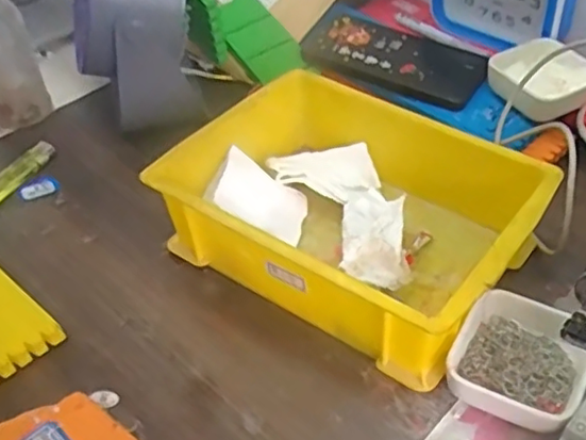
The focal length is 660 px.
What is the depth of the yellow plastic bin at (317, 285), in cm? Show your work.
Edge pixels: (145, 168), (452, 344)
Actual span ≈ 25.8 cm
Span in pixels = sqrt((452 - 145)^2 + (344 - 168)^2) = 354 px
Distance = focal length * actual span / span in pixels = 660 * 25.8 / 354 = 48.1 cm
